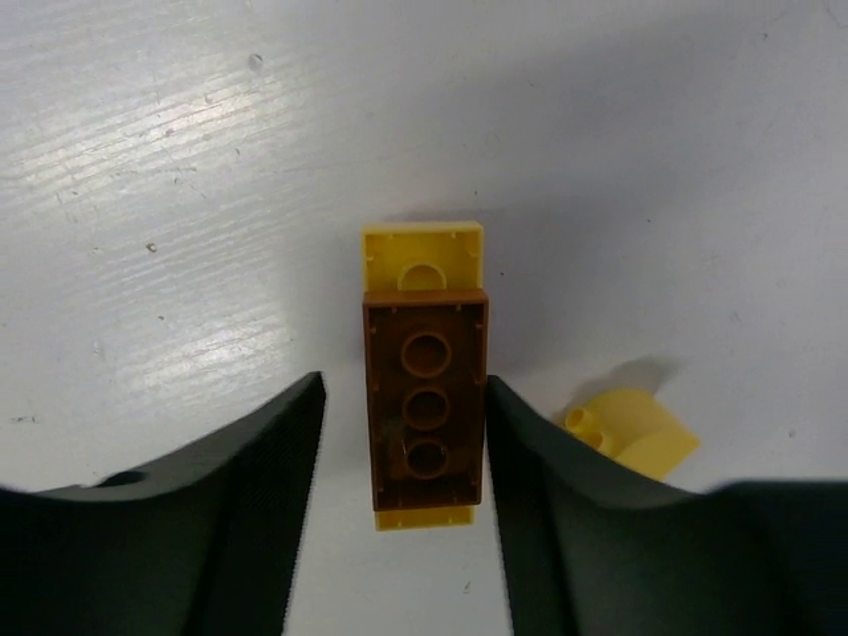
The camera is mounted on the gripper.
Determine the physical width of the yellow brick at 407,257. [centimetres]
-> 1.7 cm.
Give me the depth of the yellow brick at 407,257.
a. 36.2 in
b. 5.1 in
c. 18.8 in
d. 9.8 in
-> b
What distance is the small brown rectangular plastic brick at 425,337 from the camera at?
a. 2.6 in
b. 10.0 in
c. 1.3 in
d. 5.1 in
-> d
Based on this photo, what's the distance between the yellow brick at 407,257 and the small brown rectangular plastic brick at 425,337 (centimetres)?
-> 2.0 cm.
